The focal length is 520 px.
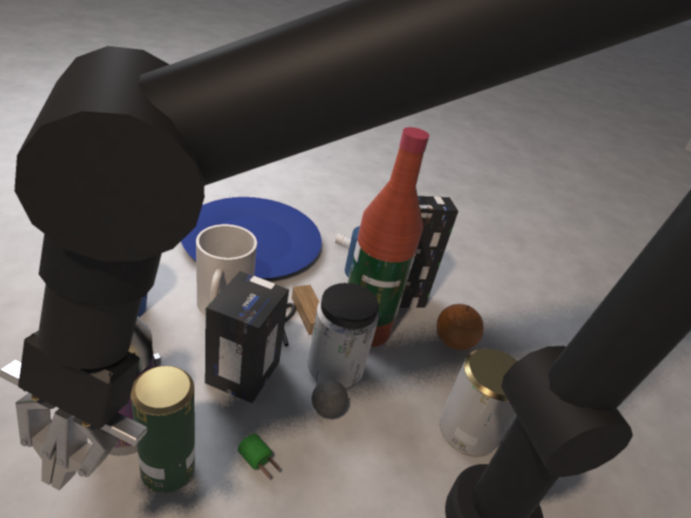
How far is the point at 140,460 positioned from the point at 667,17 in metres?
0.520

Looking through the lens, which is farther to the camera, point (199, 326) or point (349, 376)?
point (199, 326)

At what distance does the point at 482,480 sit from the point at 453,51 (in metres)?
0.436

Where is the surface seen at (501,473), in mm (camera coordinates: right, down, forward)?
(142, 196, 478)

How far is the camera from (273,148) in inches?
9.06

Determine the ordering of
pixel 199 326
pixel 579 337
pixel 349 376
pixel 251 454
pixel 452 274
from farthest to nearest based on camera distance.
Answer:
1. pixel 452 274
2. pixel 199 326
3. pixel 349 376
4. pixel 251 454
5. pixel 579 337

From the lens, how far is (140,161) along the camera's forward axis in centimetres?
21.1

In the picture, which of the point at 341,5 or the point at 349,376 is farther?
the point at 349,376

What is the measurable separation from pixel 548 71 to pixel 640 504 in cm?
190.2

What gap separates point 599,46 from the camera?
0.755ft

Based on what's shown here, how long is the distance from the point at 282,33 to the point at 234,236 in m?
0.523

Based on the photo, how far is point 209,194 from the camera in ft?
3.159

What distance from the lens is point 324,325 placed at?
600 mm

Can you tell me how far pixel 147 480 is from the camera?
1.661ft

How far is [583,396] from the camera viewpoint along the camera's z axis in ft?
1.294

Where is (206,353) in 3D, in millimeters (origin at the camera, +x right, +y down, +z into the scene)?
(-159, 108, 597)

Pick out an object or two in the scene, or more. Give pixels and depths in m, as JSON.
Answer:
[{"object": "mug", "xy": [221, 267], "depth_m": 0.661}, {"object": "block", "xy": [305, 305], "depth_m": 0.736}, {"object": "plate", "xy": [271, 228], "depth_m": 0.903}, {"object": "jar", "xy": [343, 333], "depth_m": 0.593}]

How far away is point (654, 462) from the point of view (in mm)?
648
